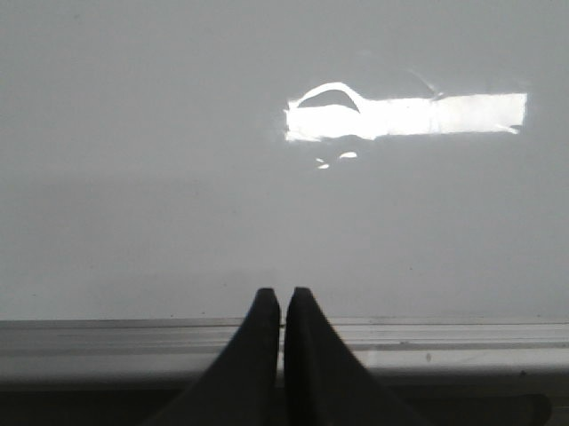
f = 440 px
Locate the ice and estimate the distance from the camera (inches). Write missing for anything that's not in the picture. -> missing
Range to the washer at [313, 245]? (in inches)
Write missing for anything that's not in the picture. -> missing
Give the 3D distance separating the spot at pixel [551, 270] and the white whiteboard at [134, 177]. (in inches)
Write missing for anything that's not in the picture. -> 6.5 inches
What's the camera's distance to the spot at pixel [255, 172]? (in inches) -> 6.8 inches
